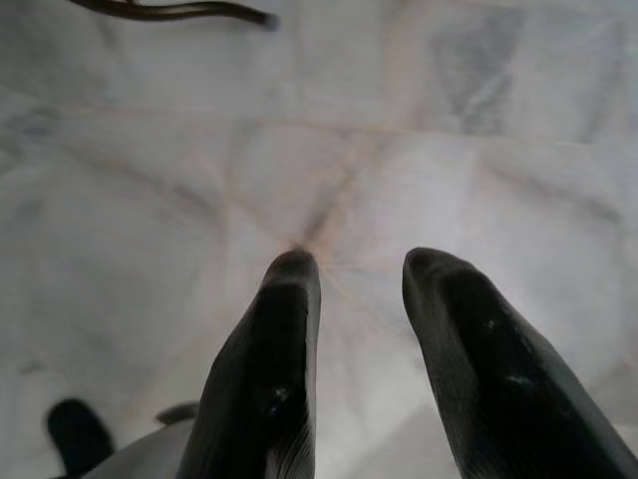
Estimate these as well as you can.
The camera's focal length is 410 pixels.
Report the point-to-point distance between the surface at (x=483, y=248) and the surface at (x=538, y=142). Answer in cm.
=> 25.5 centimeters
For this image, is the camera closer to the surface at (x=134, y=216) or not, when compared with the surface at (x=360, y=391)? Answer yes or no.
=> no
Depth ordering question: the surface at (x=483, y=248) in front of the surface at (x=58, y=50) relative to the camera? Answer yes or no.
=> yes
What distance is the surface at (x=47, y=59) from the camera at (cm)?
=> 82.4 centimeters
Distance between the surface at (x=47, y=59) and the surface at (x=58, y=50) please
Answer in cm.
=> 2.9 centimeters
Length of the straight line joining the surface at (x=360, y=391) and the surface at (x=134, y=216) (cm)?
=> 51.9 centimeters
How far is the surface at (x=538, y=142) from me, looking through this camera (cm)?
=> 77.6 centimeters
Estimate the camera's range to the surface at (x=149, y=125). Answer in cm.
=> 79.6 centimeters
